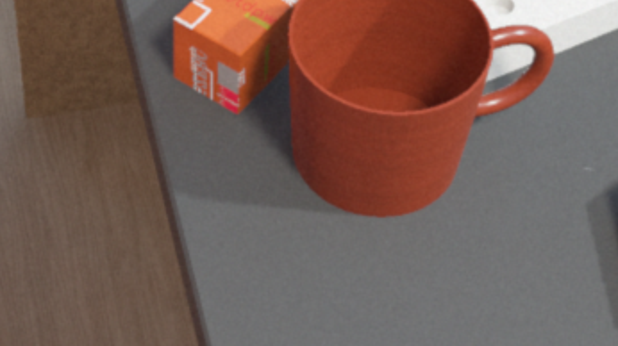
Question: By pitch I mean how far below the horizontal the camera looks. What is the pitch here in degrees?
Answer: roughly 52 deg

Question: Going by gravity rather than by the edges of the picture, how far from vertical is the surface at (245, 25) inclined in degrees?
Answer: roughly 90 deg

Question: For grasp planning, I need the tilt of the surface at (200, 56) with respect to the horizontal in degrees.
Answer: roughly 90 deg

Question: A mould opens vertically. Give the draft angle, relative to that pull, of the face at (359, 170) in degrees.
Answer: roughly 4 deg

